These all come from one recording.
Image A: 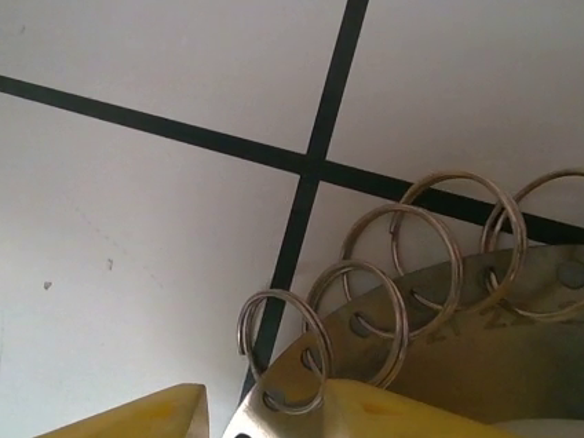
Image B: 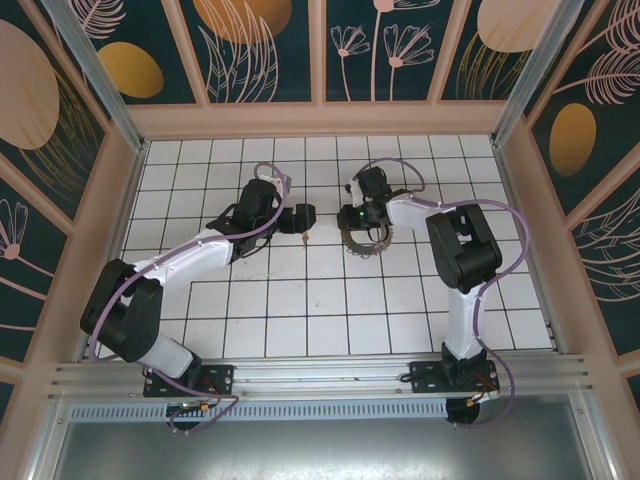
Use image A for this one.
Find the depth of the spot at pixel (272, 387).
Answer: 10.7cm
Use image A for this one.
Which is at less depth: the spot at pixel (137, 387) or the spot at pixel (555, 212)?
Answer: the spot at pixel (555, 212)
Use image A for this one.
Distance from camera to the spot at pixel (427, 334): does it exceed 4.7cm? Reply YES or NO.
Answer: YES
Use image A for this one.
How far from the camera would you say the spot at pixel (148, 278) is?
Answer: 11.6cm
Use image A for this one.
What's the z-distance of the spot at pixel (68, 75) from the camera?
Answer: 12.2cm
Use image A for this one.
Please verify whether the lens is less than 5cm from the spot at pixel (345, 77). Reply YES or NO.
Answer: NO
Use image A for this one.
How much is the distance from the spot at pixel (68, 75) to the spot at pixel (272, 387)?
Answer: 8.3cm
